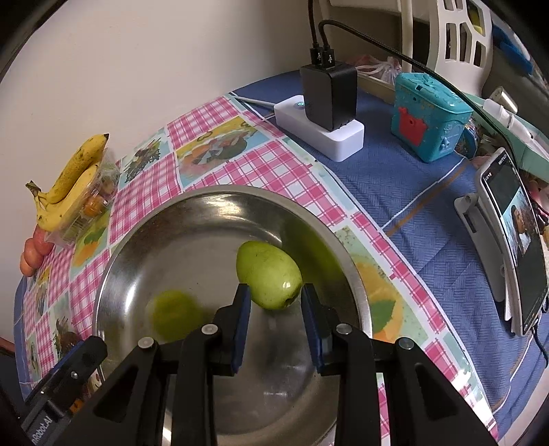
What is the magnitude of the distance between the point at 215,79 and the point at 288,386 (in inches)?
19.03

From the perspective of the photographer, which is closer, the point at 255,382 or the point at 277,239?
the point at 255,382

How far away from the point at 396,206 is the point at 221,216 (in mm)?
156

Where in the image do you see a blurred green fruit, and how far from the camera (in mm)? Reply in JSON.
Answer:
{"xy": [173, 314], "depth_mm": 160}

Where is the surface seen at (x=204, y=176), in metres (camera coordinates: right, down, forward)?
(-0.077, -0.066, 0.219)

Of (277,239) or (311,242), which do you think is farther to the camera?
(277,239)

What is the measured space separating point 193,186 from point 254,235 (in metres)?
0.101

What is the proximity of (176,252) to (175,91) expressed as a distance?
0.335 meters

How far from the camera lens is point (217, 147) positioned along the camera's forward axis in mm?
249

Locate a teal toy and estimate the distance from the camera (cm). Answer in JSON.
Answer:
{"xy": [429, 117], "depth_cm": 14.0}

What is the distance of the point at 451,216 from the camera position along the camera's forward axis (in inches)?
5.73

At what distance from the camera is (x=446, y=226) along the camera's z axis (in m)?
0.143

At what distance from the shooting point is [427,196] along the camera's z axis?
16.1 cm

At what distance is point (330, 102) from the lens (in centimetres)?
15.8

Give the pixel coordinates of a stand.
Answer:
[483, 251]

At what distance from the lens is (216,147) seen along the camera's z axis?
250 millimetres

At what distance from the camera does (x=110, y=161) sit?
0.277 m

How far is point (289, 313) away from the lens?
0.145 meters

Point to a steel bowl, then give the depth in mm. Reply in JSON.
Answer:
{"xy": [137, 240], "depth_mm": 175}

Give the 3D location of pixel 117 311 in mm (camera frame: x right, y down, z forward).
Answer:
(-155, 75, 156)

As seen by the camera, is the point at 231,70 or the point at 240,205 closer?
the point at 240,205
